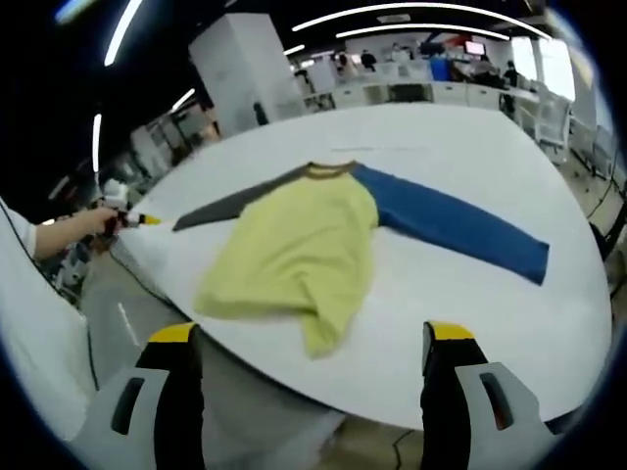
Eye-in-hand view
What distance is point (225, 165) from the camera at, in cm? That's 87.4 cm.
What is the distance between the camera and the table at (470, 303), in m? Around 0.181 m.
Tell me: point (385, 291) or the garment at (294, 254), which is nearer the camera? Point (385, 291), it seems.
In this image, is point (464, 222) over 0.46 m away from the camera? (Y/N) N
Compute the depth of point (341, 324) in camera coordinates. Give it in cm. Close to 21.3 cm.
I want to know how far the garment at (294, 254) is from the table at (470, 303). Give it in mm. That's roughly 261 mm.
